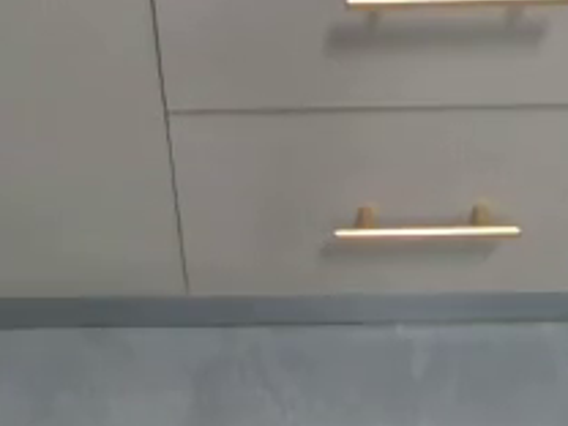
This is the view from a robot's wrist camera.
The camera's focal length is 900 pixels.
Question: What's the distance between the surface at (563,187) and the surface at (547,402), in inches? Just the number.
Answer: 9.5

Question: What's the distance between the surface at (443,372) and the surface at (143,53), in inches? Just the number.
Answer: 17.9

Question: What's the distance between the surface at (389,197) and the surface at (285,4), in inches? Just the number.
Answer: 8.3

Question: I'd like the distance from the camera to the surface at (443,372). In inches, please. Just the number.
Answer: 35.0

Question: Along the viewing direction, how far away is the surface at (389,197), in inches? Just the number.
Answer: 29.1

